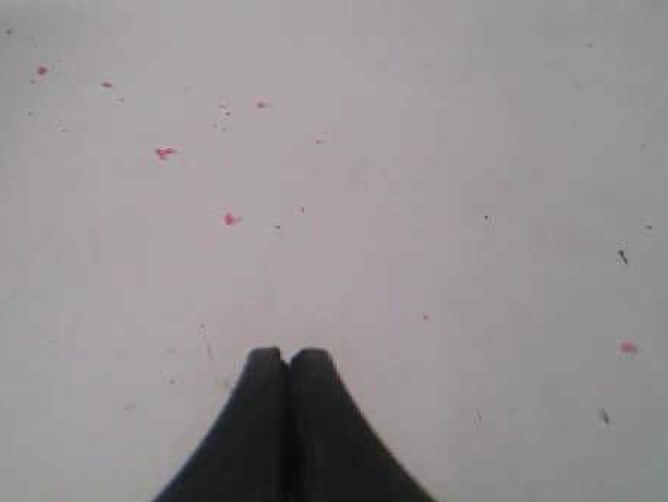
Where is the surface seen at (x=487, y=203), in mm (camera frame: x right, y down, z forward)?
(69, -22, 338)

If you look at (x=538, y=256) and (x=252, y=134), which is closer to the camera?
(x=538, y=256)

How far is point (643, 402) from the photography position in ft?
0.90

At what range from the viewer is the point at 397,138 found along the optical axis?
0.37 m

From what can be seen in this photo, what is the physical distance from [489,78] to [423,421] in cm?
20.7

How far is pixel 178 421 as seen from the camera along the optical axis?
0.28 m

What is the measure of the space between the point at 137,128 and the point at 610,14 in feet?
0.92

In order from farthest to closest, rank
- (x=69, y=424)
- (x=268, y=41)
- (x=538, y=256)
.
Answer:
(x=268, y=41) > (x=538, y=256) > (x=69, y=424)

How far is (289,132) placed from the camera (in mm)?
378

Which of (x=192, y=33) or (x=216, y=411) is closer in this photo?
(x=216, y=411)

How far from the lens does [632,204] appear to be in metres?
0.33

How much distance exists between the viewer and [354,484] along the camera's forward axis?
80mm

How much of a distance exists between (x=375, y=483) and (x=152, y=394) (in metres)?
0.22

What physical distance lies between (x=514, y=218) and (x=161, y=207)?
16.2 centimetres

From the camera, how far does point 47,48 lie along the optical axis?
446 millimetres

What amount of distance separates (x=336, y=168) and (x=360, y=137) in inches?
1.01

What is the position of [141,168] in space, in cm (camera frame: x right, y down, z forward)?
(-9.7, -4.2, 36.6)

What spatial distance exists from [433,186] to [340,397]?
25.7 cm

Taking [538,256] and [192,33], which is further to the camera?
[192,33]

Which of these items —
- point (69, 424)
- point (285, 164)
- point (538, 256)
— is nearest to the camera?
point (69, 424)

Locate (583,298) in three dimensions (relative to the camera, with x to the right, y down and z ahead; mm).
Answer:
(98, 18, 302)

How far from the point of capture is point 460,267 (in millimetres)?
315

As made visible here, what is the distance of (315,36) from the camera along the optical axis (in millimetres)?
440
